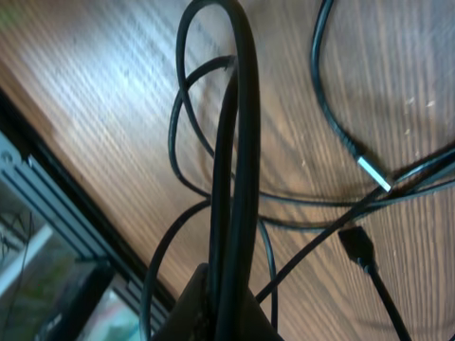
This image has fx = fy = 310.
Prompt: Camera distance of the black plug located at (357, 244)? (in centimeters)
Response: Approximately 23.5 centimeters

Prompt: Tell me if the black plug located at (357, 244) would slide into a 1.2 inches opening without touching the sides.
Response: Yes

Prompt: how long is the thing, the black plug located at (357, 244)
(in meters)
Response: Approximately 0.035 meters

